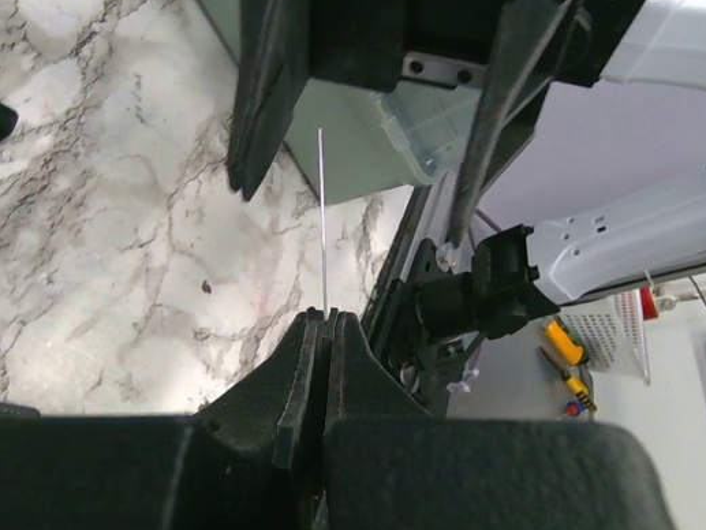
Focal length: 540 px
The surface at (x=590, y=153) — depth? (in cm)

72.5 cm

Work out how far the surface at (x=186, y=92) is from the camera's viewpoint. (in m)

0.400 m

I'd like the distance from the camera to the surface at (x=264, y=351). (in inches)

15.4 in

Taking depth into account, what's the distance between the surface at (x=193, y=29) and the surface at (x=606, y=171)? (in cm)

56.7 cm

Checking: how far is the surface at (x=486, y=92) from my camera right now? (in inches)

6.2 in

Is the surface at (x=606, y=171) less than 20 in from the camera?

no

